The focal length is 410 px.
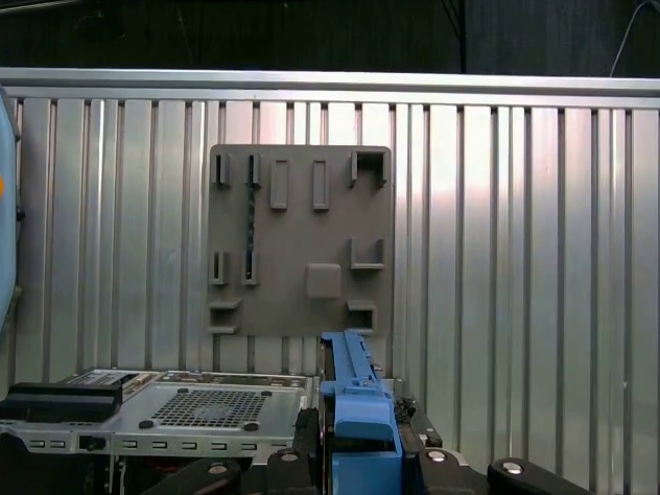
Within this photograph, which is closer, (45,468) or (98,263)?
(45,468)

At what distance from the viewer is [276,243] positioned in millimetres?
466

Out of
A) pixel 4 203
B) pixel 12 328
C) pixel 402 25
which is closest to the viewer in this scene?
pixel 4 203

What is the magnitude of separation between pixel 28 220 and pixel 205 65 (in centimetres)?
99.4

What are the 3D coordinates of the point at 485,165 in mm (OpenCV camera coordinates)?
(180, -95, 481)

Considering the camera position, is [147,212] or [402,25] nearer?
[147,212]

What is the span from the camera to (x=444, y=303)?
47.5 cm

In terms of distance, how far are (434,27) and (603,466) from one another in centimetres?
126.8

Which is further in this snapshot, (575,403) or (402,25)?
(402,25)

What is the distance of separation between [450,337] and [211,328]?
267 mm

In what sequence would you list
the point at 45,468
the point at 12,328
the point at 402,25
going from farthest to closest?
the point at 402,25, the point at 12,328, the point at 45,468

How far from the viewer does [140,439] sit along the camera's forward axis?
298 mm

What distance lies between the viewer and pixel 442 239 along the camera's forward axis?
1.568 feet

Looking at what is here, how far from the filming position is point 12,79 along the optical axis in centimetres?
47.6

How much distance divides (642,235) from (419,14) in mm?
1108

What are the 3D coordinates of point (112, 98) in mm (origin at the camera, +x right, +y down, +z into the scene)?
(-254, -174, 479)

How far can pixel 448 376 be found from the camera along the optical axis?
18.59 inches

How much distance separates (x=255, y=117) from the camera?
484 mm

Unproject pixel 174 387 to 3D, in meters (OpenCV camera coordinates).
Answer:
(-0.154, 0.139, 0.405)

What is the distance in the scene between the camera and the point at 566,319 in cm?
47.5

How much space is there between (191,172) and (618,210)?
1.638ft

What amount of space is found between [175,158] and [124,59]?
1.07 metres

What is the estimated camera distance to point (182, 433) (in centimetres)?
30.2
